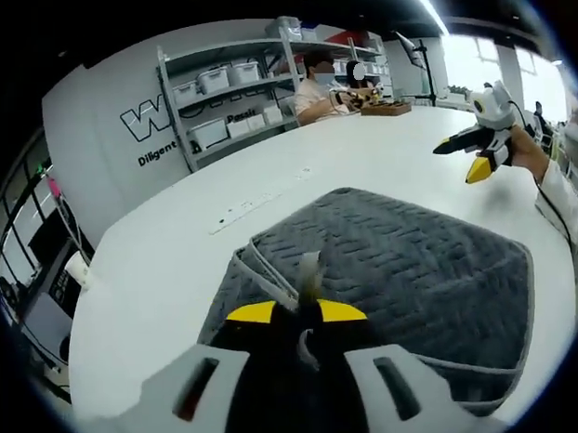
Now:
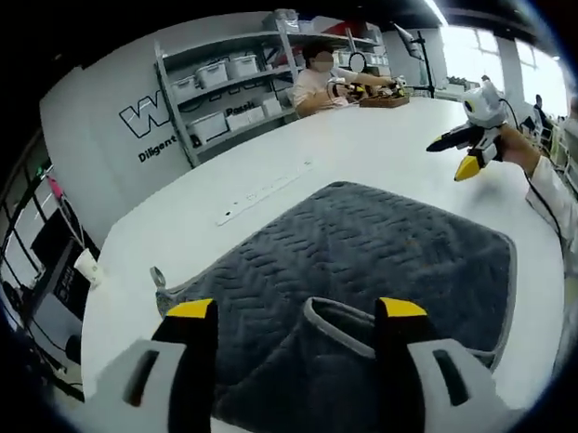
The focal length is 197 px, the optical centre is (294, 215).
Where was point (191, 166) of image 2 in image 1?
[190, 172]
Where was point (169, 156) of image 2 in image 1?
[168, 161]
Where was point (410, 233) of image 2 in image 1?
[424, 245]
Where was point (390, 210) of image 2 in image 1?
[400, 219]
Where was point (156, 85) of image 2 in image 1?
[158, 88]
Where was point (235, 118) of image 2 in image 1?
[236, 125]
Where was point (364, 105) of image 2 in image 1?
[366, 113]
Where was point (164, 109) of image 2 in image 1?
[165, 113]
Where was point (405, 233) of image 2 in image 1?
[419, 245]
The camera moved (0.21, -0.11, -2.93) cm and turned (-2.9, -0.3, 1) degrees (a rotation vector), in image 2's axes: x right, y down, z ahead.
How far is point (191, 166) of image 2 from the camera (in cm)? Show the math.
Same point in image 1: (190, 172)
Lens distortion: too large to triangulate
Estimated depth ≈ 222.9 cm
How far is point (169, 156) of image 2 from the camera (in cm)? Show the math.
Same point in image 1: (168, 161)
Lens distortion: too large to triangulate
Estimated depth ≈ 200.9 cm
